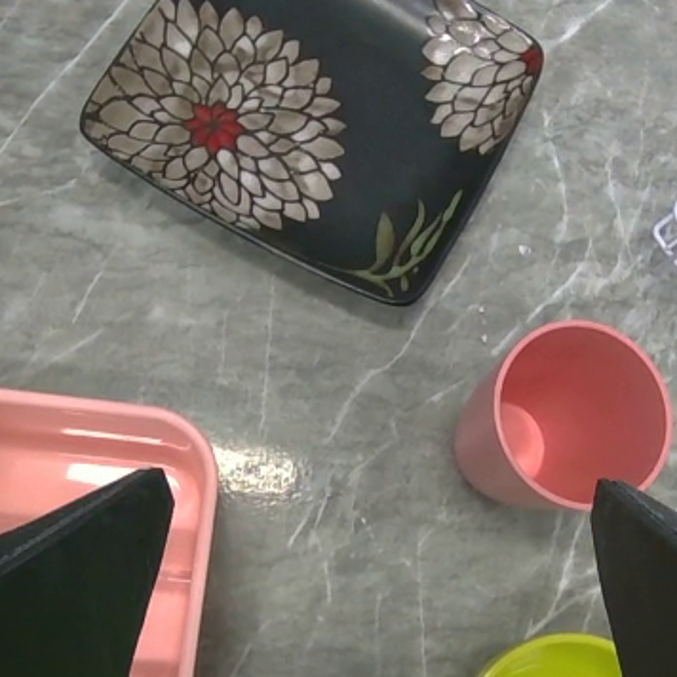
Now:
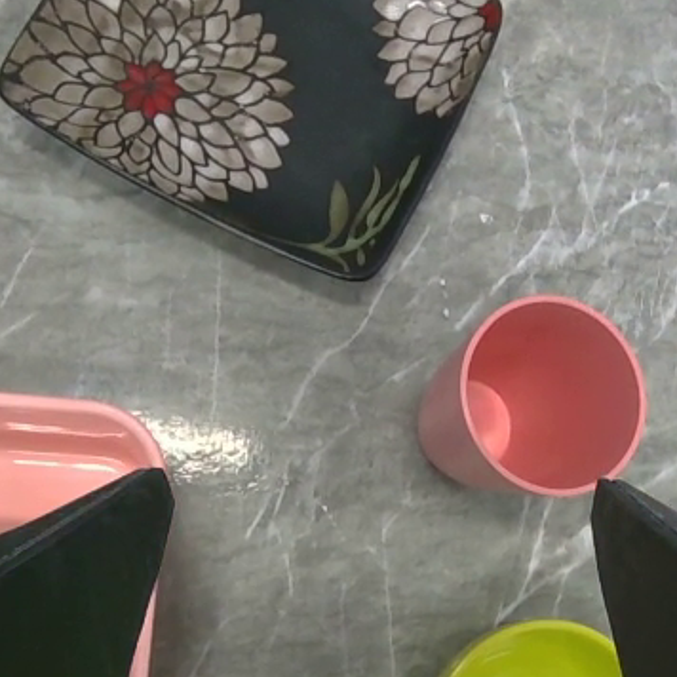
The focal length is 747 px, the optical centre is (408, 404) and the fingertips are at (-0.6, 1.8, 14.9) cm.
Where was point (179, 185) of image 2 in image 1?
[238, 214]
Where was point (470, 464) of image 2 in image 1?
[504, 481]
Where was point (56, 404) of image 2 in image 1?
[121, 408]
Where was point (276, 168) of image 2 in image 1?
[328, 200]
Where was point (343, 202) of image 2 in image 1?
[389, 232]
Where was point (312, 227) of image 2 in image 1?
[359, 254]
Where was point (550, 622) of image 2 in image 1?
[576, 636]
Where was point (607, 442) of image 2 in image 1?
[634, 462]
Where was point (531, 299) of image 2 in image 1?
[562, 324]
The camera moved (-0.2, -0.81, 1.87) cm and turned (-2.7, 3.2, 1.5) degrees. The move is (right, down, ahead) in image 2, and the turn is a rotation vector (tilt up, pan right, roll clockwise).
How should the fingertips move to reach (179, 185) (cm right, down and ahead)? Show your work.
In image 1: (238, 214)
Lens distortion: small
Corrected for the turn = (238, 214) rotated by (2.7, -3.2, -1.5) degrees = (185, 178)
Shift in y = 178 - 185 = -7 px, too small to triangulate
Depth by eye ≈ 34.8 cm
Right of the camera = (x - centre x) * depth / focal length = (179 - 408) * 34.8 / 747 = -10.7 cm
Down from the camera = (y - centre y) * depth / focal length = (185 - 404) * 34.8 / 747 = -10.2 cm
From the fingertips = (right, down, depth) - fingertips = (-10.7, -10.2, 34.8) - (-0.6, 1.8, 14.9) = (-10.1, -12.0, 19.9) cm
Would the fingertips close on that exact spot? no
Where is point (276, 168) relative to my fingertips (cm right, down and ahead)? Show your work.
In image 1: (328, 200)
Lens distortion: small
Corrected for the turn = (328, 200) rotated by (2.7, -3.2, -1.5) degrees = (278, 163)
Shift in y = 163 - 168 = -5 px, too small to triangulate
Depth by eye ≈ 37.2 cm
Right of the camera = (x - centre x) * depth / focal length = (276 - 408) * 37.2 / 747 = -6.6 cm
Down from the camera = (y - centre y) * depth / focal length = (168 - 404) * 37.2 / 747 = -11.8 cm
From the fingertips = (right, down, depth) - fingertips = (-6.6, -11.8, 37.2) - (-0.6, 1.8, 14.9) = (-6.0, -13.6, 22.3) cm
Would the fingertips close on that exact spot? no
